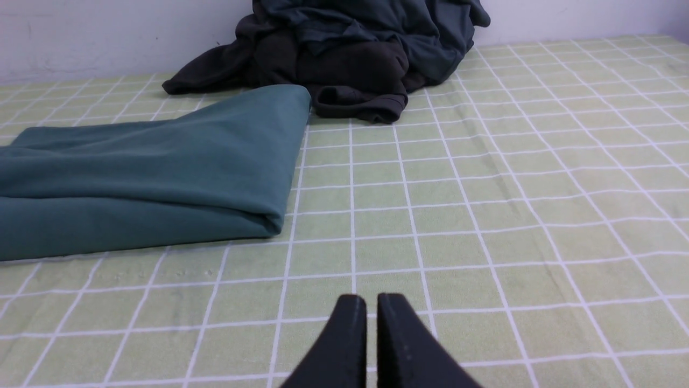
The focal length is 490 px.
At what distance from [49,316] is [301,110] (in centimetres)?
29.3

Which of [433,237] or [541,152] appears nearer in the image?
[433,237]

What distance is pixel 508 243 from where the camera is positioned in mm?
366

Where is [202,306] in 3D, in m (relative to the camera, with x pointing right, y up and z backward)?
(-0.103, -0.070, -0.330)

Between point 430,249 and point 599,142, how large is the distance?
236mm

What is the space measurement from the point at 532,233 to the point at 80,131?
50.3 centimetres

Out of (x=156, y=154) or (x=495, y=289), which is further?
(x=156, y=154)

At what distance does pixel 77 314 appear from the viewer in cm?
33.1

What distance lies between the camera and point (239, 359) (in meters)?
0.292

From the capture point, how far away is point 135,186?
1.208 ft

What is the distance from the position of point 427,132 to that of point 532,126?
0.110 metres

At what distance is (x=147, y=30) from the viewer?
72.4 cm

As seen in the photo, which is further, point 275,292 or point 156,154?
point 156,154

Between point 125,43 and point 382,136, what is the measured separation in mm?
460

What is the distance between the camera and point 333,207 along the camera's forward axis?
420mm

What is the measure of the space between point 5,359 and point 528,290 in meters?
0.335

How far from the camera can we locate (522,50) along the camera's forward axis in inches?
28.44

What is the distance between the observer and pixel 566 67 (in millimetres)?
650

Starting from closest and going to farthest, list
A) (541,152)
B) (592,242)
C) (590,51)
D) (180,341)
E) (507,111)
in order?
(180,341) < (592,242) < (541,152) < (507,111) < (590,51)

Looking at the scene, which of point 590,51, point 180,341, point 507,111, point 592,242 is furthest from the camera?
point 590,51

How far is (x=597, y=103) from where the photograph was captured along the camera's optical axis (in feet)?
1.814

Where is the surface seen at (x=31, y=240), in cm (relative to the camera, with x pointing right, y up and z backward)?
(-24.3, -2.8, -36.8)

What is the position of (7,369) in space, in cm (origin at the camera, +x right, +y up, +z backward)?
(-21.2, -10.2, -29.7)
